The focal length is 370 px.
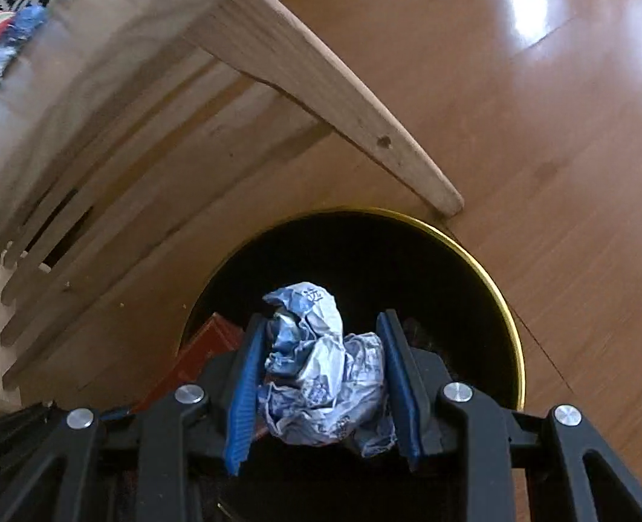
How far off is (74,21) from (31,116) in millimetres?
105

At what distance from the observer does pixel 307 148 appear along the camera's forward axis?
0.635 m

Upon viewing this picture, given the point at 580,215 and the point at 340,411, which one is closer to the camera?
the point at 340,411

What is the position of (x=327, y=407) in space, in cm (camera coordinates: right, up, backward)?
(0.2, -4.0, -9.7)

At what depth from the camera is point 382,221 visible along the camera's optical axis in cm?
25.8

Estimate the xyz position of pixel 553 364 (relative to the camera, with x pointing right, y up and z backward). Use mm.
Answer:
(339, -158, -453)

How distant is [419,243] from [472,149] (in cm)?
41.0

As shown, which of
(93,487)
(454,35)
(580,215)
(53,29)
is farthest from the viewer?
(454,35)

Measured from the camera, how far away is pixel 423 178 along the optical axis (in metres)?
0.406

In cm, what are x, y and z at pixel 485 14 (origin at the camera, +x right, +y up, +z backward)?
(36.4, 53.5, -62.4)

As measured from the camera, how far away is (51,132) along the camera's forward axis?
10.6 cm

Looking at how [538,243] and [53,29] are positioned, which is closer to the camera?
[53,29]

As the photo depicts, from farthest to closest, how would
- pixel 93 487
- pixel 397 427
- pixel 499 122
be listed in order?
pixel 499 122 > pixel 397 427 > pixel 93 487

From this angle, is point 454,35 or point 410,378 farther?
point 454,35

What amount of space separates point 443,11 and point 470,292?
29.27 inches

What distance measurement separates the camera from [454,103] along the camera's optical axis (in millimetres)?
600

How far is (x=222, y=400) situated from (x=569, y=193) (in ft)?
1.984

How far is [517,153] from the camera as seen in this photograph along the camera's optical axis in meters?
0.539

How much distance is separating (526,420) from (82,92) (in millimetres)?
167

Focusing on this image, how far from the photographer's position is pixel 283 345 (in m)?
0.106

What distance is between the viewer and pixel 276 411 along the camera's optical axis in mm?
99

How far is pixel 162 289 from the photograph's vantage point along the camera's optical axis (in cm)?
61.9

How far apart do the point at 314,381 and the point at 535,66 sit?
2.441 ft
